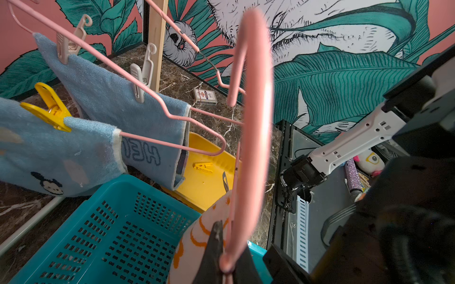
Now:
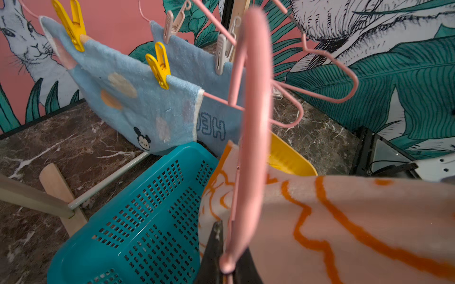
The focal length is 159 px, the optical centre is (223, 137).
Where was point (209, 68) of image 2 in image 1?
[128, 96]
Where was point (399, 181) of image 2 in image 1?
moved
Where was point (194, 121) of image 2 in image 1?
[116, 160]
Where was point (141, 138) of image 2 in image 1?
[46, 182]
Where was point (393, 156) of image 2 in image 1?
[304, 141]
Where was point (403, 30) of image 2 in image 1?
[299, 45]
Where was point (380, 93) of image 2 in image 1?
[291, 93]
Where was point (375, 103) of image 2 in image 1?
[288, 101]
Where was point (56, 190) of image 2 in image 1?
out of view
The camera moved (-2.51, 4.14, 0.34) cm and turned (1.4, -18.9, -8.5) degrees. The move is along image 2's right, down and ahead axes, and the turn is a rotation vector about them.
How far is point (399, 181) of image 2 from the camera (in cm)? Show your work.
Same point in image 1: it moved, so can't triangulate
Depth by eye ~ 8.2 cm
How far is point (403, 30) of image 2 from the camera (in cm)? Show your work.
Same point in image 1: (299, 45)
Lens distortion: small, but non-square pixels can throw off triangulation
Depth by eye ~ 44.7 cm
